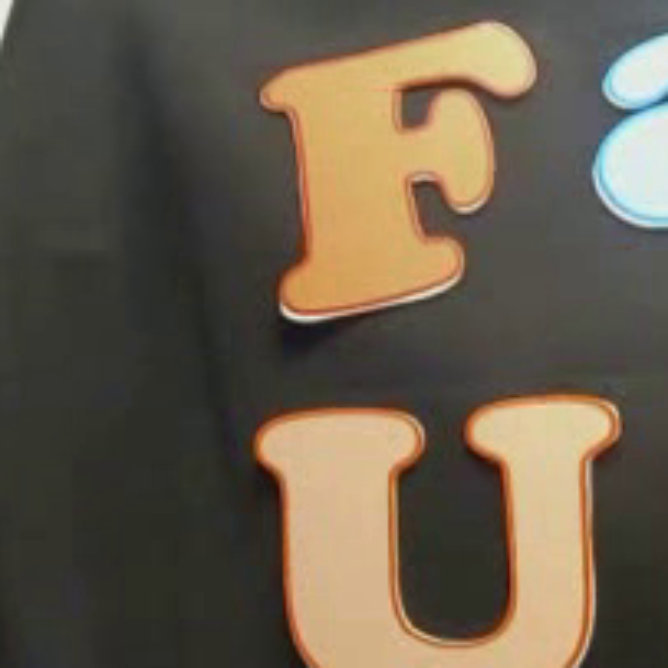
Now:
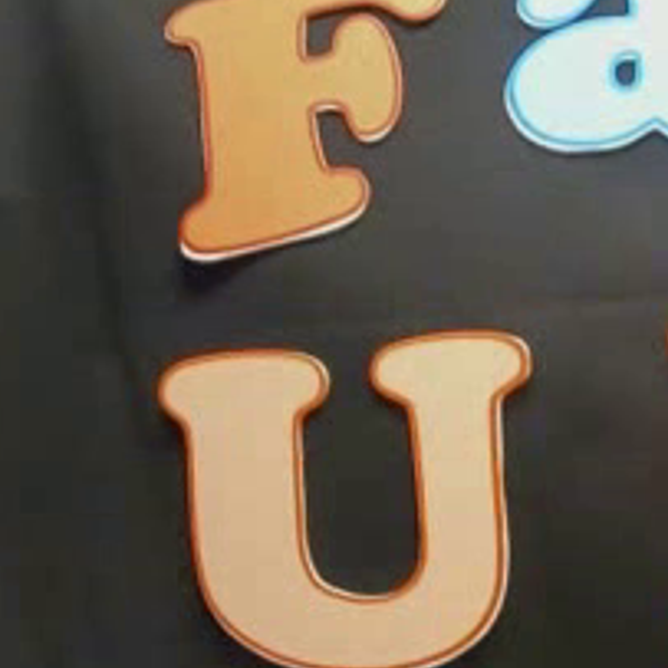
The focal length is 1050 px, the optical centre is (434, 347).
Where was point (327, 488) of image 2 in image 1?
[420, 540]
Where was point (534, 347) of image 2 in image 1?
[622, 410]
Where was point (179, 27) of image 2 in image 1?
[276, 94]
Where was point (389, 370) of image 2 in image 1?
[484, 430]
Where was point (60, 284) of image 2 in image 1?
[157, 338]
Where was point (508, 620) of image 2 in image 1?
[590, 664]
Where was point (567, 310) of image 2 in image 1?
[651, 377]
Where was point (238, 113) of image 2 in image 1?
[336, 180]
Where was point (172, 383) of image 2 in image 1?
[269, 438]
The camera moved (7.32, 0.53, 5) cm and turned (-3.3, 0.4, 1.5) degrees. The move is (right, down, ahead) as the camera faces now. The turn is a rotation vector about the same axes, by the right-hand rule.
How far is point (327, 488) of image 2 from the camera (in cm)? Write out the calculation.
Same point in image 1: (420, 540)
Lens distortion: too large to triangulate
Depth by eye ≈ 83.8 cm
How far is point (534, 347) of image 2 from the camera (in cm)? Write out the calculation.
Same point in image 1: (622, 410)
Lens distortion: too large to triangulate
Depth by eye ≈ 81.6 cm
